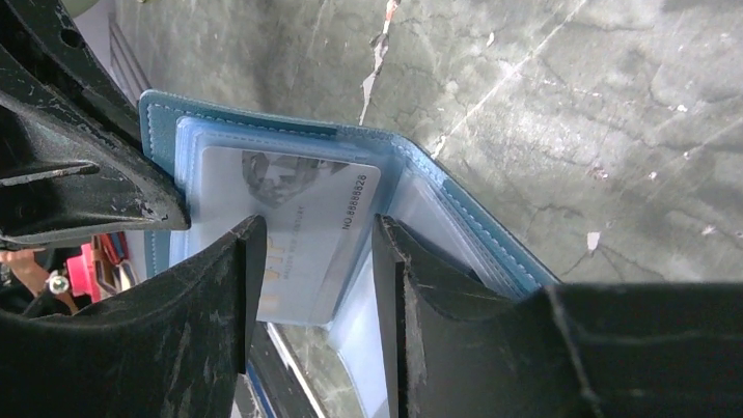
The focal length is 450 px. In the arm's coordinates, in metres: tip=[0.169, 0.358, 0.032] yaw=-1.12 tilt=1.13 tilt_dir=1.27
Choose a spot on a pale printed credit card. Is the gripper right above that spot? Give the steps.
Pale printed credit card: pixel (310, 194)
Going straight down, the gripper lands at: (318, 223)
Offset right in the picture ~ 0.003 m
Offset up in the picture ~ 0.012 m
Picture right, in the arm's axes = (cos(yaw), sin(yaw)) = (cos(-1.12), sin(-1.12)) = (0.436, -0.900)
Picture up, in the arm's axes = (-sin(yaw), cos(yaw)) = (0.900, 0.436)
Move = offset right * picture right + offset up * picture up = 0.003 * (0.436, -0.900) + 0.012 * (0.900, 0.436) = (0.012, 0.003) m
New position = tip + move = (0.169, 0.358) + (0.012, 0.003) = (0.181, 0.361) m
Distance to move = sqrt(0.012**2 + 0.003**2) = 0.012 m
Lined up (within 0.02 m)? 0.012 < 0.02, so yes
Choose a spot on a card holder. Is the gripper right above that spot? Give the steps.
Card holder: pixel (420, 197)
Going straight down, the gripper lands at: (318, 223)
Offset right in the picture ~ 0.030 m
Offset up in the picture ~ 0.013 m
Picture right, in the arm's axes = (cos(yaw), sin(yaw)) = (cos(-1.12), sin(-1.12)) = (0.436, -0.900)
Picture up, in the arm's axes = (-sin(yaw), cos(yaw)) = (0.900, 0.436)
Move = offset right * picture right + offset up * picture up = 0.030 * (0.436, -0.900) + 0.013 * (0.900, 0.436) = (0.025, -0.021) m
New position = tip + move = (0.169, 0.358) + (0.025, -0.021) = (0.194, 0.337) m
Distance to move = sqrt(0.025**2 + (-0.021)**2) = 0.033 m
Lined up (within 0.02 m)? 0.033 >= 0.02, so no
